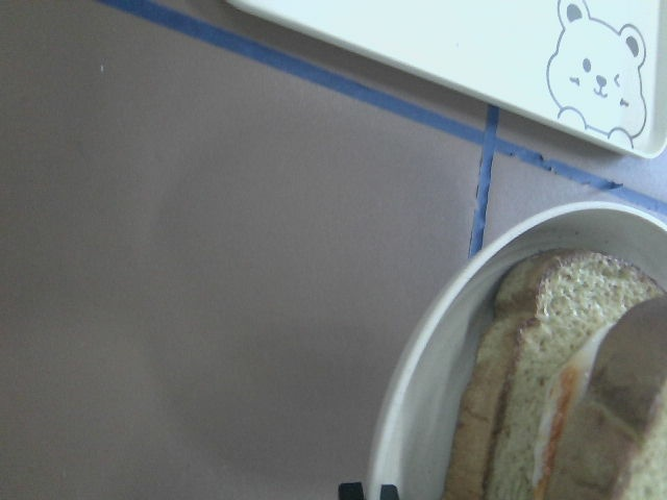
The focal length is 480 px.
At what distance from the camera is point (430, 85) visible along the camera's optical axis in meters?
0.298

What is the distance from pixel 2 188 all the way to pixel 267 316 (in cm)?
13.2

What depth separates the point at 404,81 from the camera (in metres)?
0.290

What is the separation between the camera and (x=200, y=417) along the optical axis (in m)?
0.238

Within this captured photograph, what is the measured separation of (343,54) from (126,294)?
0.567 feet

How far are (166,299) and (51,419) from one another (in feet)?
0.229

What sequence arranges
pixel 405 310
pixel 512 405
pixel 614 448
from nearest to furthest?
1. pixel 614 448
2. pixel 512 405
3. pixel 405 310

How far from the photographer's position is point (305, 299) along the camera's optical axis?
26.2 centimetres

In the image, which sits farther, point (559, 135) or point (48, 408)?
point (559, 135)

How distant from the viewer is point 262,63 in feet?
0.833

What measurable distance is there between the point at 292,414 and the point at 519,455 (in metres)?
0.130

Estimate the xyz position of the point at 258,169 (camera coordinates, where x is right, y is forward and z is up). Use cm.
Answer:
(-3.9, 25.3, 4.3)

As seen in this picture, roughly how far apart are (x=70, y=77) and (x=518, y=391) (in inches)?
8.94

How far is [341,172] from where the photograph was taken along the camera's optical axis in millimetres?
272

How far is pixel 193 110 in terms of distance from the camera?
23.9 centimetres

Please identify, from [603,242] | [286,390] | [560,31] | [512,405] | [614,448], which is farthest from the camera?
[560,31]

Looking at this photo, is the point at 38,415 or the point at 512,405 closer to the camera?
the point at 512,405

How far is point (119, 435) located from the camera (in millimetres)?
222

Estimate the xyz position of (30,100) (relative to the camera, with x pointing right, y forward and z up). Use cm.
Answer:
(-13.2, 21.0, 6.6)

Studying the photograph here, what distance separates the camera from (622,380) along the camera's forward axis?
14.6 cm

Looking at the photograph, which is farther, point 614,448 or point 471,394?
point 471,394

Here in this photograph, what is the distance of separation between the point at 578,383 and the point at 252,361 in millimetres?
153

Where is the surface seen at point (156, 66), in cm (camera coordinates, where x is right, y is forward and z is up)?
(-8.5, 23.2, 8.9)
